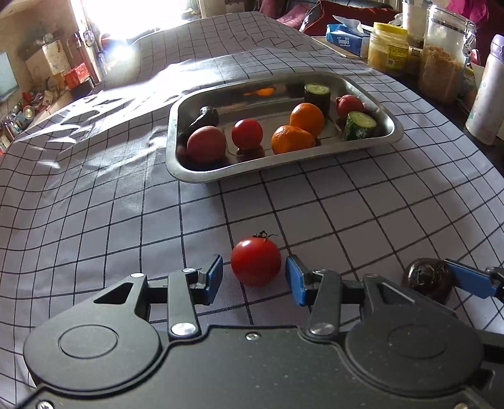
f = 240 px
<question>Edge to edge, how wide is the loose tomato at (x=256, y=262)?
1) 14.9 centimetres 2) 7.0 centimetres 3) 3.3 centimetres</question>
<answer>3) 3.3 centimetres</answer>
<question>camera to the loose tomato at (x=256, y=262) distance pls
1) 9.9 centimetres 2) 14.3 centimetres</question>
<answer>2) 14.3 centimetres</answer>
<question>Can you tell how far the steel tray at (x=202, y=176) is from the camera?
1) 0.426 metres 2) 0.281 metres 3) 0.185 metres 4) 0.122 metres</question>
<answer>3) 0.185 metres</answer>
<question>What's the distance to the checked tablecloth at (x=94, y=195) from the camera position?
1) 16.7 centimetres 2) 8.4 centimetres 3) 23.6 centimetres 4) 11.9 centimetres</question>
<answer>3) 23.6 centimetres</answer>
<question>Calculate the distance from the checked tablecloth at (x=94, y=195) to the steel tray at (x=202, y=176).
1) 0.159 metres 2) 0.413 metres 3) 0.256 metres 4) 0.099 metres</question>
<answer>1) 0.159 metres</answer>
